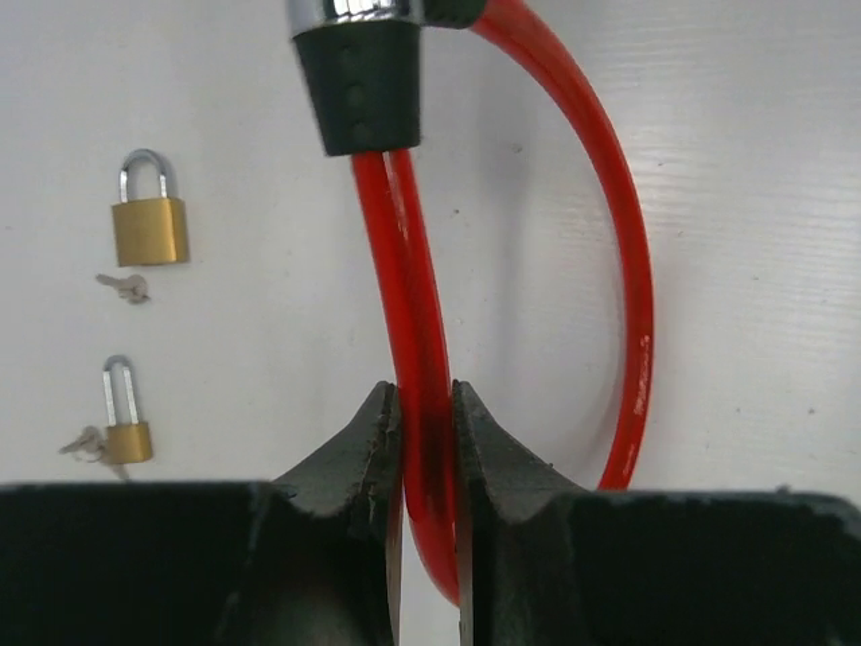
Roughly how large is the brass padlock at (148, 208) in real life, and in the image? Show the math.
Real size ≈ 7.3 cm
Opposite edges: (143, 149), (153, 264)
Size in the image = √((153 − 143)² + (264 − 149)²) = 115 px
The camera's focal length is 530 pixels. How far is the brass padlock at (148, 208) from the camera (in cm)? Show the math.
Distance = focal length × real size ÷ size in the image = 530 × 7.3 ÷ 115 = 33.6 cm
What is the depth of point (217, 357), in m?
0.333
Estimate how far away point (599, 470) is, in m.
0.264
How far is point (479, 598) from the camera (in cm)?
6.4
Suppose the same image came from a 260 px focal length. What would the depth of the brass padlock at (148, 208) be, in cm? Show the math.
Distance = focal length × real size ÷ size in the image = 260 × 7.3 ÷ 115 = 16.5 cm
